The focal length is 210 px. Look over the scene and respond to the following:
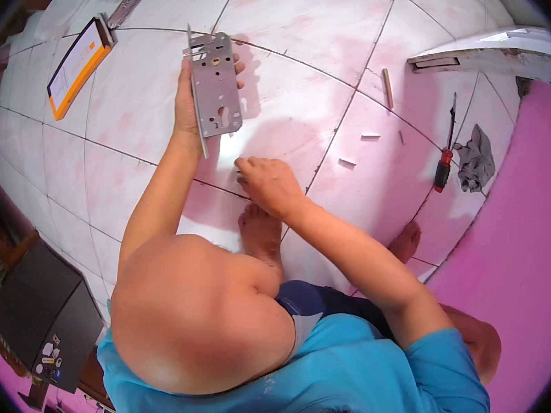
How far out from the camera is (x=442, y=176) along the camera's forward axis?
15.37 inches

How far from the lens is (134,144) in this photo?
39.2 cm

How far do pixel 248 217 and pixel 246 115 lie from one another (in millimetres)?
215

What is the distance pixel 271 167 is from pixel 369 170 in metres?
0.217

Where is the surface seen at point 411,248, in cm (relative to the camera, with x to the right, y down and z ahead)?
(37.9, 11.9, 49.3)

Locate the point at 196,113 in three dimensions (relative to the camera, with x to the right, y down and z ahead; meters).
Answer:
(-0.120, -0.141, 0.284)

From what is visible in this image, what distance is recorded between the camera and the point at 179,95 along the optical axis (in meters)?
0.265

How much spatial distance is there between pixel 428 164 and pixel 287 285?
0.426 metres

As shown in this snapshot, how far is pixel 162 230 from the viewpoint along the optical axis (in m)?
0.288

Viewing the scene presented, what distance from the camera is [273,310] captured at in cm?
17.8

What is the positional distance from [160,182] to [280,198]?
190 millimetres

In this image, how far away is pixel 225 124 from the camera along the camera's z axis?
0.300m

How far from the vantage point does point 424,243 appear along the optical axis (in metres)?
0.505

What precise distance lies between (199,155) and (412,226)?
53.2cm

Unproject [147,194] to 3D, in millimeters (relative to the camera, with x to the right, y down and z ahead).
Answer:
(-195, -18, 281)

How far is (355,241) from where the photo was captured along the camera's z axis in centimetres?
30.5

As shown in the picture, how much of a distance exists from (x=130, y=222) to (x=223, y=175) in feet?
0.713

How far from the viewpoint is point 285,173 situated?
36.3cm
